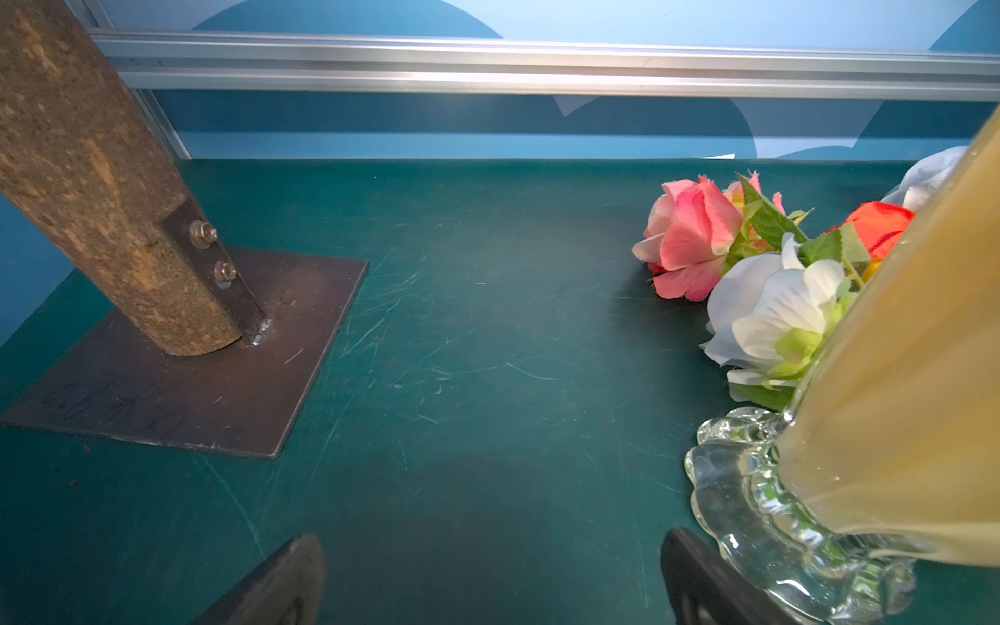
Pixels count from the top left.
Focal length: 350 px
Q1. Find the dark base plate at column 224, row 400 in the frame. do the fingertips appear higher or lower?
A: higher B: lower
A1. B

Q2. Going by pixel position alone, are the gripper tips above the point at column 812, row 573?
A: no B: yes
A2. B

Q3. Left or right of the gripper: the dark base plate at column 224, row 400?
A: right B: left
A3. B

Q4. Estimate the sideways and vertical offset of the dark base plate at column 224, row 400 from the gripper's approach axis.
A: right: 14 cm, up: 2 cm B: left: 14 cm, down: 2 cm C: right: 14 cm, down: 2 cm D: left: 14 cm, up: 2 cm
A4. B

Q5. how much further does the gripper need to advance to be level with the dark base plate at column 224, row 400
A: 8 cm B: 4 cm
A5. A

